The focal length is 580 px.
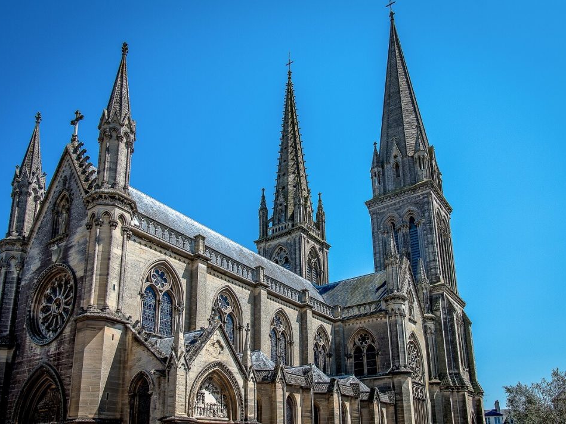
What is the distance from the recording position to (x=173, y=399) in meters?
20.6

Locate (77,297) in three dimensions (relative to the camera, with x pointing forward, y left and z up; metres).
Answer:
(24.15, 8.53, -3.55)

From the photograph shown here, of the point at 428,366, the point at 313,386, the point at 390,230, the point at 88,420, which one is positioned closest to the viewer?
the point at 88,420

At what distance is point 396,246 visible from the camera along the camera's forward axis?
5586cm

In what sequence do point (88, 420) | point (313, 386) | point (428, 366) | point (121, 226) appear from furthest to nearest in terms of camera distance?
point (428, 366) > point (313, 386) > point (121, 226) > point (88, 420)

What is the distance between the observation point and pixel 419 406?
39.0m

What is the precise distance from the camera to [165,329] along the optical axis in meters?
27.5

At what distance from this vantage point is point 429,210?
53788 mm

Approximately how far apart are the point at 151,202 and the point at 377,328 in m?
18.3

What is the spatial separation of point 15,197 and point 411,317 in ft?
90.4

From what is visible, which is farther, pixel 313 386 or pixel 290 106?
pixel 290 106

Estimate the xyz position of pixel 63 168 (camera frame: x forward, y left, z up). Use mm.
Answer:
(28756, 10830, 2133)

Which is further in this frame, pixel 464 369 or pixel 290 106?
pixel 290 106

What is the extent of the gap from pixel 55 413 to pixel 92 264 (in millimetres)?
6087

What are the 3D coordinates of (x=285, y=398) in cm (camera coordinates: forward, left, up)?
(2694, -14, -859)

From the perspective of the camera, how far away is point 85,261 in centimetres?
2419

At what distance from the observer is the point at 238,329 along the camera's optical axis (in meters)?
32.1

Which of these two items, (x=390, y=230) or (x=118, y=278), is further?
(x=390, y=230)

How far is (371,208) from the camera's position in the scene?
5796 cm

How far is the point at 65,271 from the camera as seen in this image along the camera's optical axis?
84.4 ft

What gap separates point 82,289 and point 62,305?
1.94 meters

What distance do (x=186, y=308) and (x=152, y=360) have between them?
19.9 feet

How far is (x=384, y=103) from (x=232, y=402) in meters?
46.8
